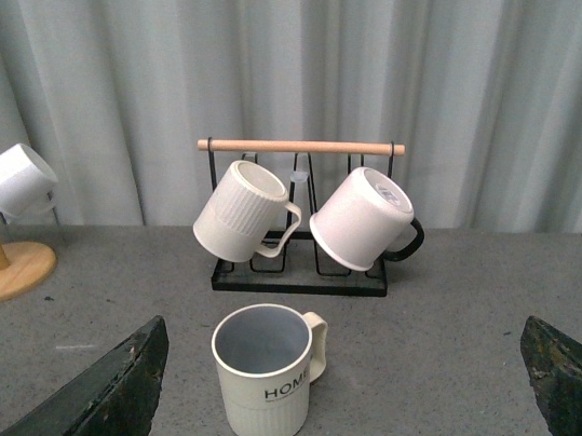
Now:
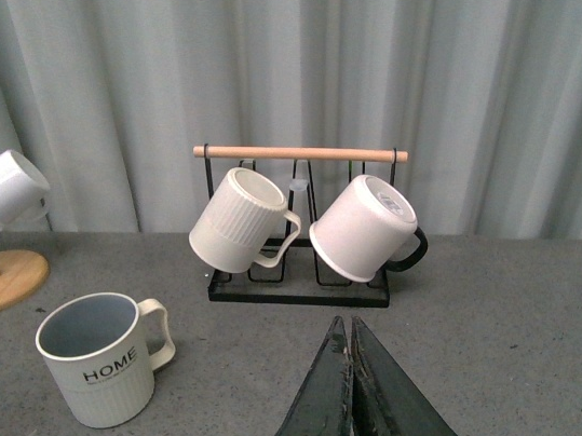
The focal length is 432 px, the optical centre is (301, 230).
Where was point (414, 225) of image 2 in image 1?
[410, 215]
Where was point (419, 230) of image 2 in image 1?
[416, 221]
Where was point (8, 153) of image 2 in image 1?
[18, 147]
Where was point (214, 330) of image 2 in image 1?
[217, 318]
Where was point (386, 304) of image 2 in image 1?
[383, 294]
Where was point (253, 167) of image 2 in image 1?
[255, 160]
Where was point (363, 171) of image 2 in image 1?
[362, 163]
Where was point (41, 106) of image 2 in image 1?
[49, 101]
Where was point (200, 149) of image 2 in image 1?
[204, 142]
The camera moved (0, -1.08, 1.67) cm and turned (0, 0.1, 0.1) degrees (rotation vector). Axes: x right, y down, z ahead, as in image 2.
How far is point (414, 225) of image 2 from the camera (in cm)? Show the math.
Same point in image 1: (410, 215)
Lens distortion: small
With the camera's turn undone = (410, 215) rotated by (0, -0.1, -0.1) degrees = (409, 215)
Shift in y = 215 - 225 = -10 px
Pixels from centre = 215 - 230 = -15 px
Depth = (focal length × move down - pixels from centre × move ahead) / shift = (432 × (-1.08) - (-15) × 1.67) / (-10) = (-466.56 - (-25.05)) / (-10) = -441.51 / (-10) = 44.2 cm
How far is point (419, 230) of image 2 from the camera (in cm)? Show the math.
Same point in image 1: (416, 221)
Lens distortion: small
With the camera's turn undone = (416, 221) rotated by (0, -0.1, -0.1) degrees = (415, 221)
Shift in y = 221 - 230 = -9 px, too small to triangulate
Depth ≈ 47.9 cm
